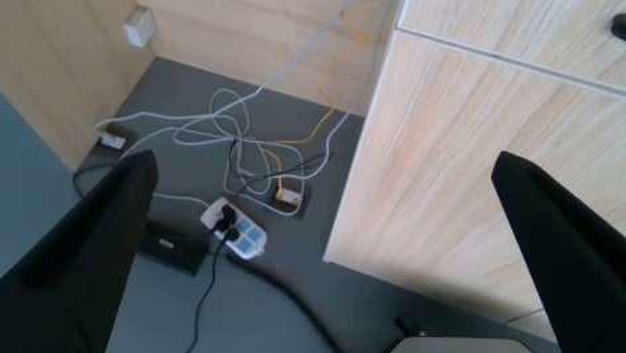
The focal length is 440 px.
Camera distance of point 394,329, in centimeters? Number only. 100.3
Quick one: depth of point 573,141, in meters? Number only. 0.475
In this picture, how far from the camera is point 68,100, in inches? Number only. 39.8
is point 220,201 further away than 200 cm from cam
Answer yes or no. no
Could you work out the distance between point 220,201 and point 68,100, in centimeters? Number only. 42.1
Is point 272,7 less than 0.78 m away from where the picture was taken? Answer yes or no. no
